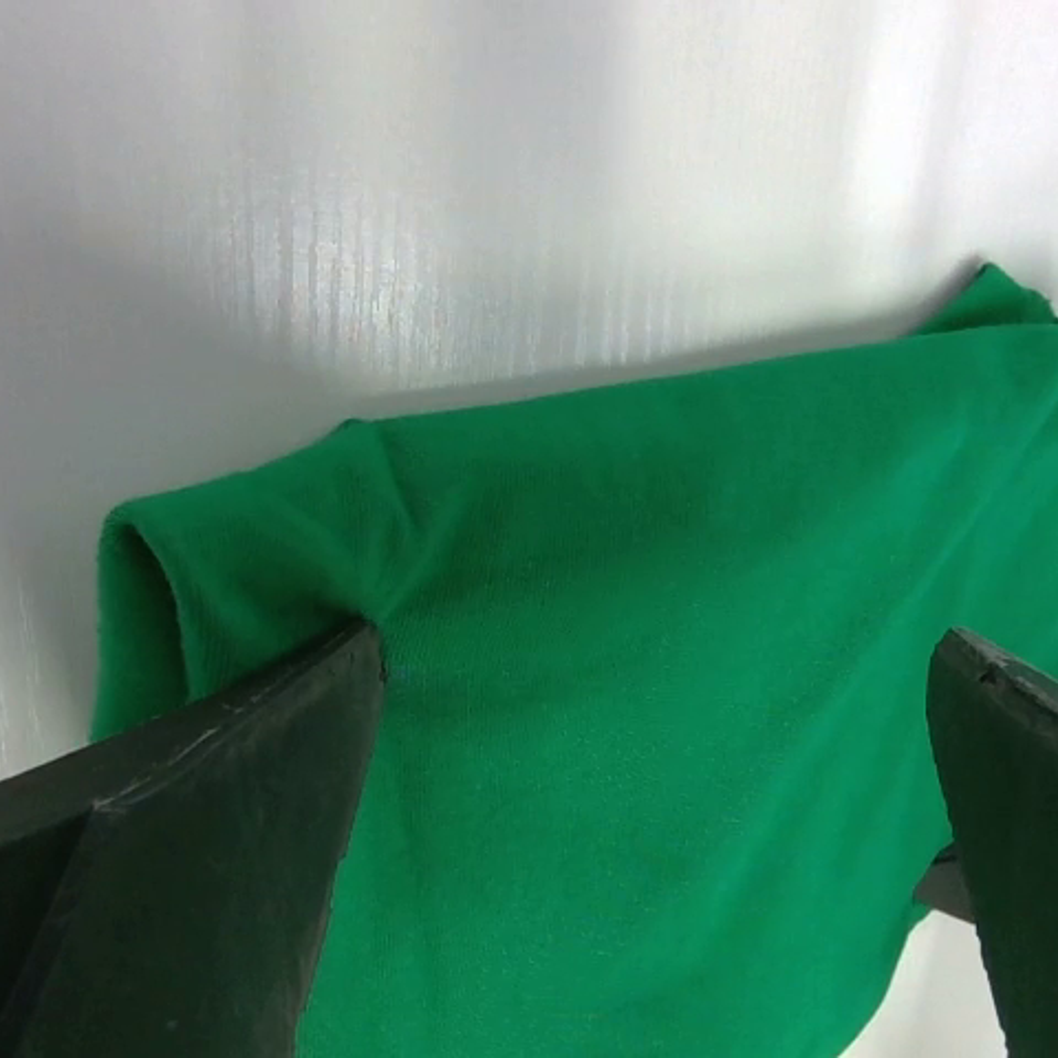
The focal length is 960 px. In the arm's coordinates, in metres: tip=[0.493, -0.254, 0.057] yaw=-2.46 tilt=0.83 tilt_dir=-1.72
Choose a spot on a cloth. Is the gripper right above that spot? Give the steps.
Cloth: at (662, 563)
Where the gripper would land: (571, 612)
Offset right in the picture ≈ 0.019 m
Offset up in the picture ≈ 0.005 m
Picture right, in the arm's axes = (cos(yaw), sin(yaw)) = (cos(-2.46), sin(-2.46)) = (-0.777, -0.630)
Picture up, in the arm's axes = (-sin(yaw), cos(yaw)) = (0.630, -0.777)
Move = offset right * picture right + offset up * picture up = 0.019 * (-0.777, -0.630) + 0.005 * (0.630, -0.777) = (-0.012, -0.016) m
Goal = tip + move = (0.493, -0.254) + (-0.012, -0.016) = (0.481, -0.270) m
Length of the move = sqrt((-0.012)^2 + (-0.016)^2) = 0.02000 m
Lined up (within 0.02 m)? 0.02000 >= 0.02, so no
